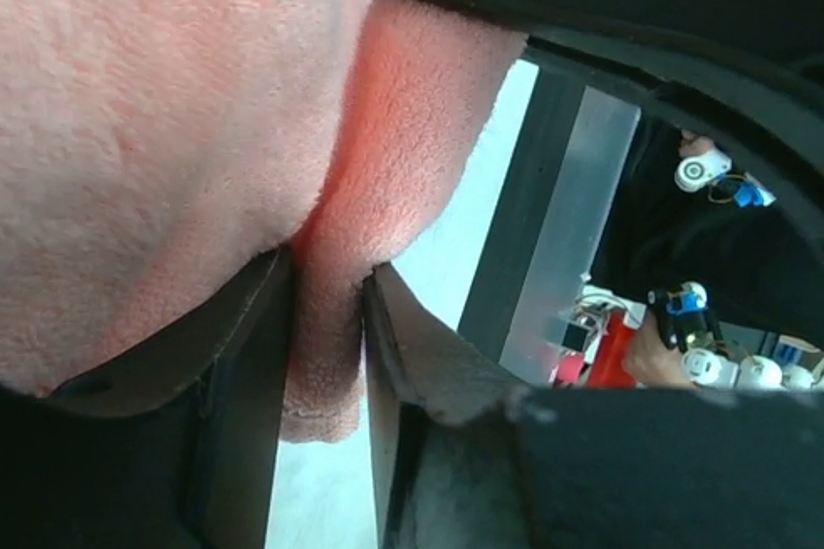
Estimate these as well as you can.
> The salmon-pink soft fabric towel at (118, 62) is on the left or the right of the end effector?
Left.
